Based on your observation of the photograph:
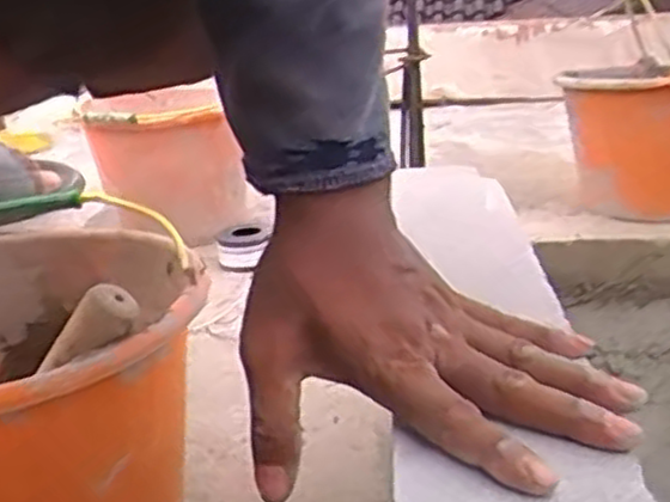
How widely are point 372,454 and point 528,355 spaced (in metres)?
0.40

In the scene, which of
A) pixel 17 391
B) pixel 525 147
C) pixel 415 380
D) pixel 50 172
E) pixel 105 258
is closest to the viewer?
pixel 415 380

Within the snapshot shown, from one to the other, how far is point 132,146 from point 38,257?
2.297ft

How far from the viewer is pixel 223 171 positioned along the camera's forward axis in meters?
1.36

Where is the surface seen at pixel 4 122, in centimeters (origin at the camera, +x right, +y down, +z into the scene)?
(-46.4, -18.1, 123.0)

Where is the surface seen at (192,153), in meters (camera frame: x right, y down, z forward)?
(-0.225, -0.153, 1.371)

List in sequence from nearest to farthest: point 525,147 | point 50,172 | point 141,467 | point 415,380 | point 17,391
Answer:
point 415,380, point 17,391, point 141,467, point 50,172, point 525,147

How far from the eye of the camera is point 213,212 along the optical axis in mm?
1389

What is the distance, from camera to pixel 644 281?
1.25 metres

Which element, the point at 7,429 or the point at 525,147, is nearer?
the point at 7,429

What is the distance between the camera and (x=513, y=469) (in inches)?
13.00

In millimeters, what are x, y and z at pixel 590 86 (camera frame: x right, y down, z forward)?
(375, -242, 1269)

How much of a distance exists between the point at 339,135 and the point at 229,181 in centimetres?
99.0

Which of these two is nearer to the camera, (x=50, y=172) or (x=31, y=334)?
(x=31, y=334)

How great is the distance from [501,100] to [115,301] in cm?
198.0

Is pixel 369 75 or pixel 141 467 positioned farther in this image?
pixel 141 467

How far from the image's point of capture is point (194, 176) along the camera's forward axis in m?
1.38

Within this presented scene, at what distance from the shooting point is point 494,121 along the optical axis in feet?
7.32

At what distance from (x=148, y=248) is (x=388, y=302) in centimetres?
35.7

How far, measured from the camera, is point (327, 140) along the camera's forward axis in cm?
39.1

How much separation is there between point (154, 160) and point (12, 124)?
22.4 centimetres

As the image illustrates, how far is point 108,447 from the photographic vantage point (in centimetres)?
53.3

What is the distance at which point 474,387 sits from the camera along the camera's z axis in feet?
1.24
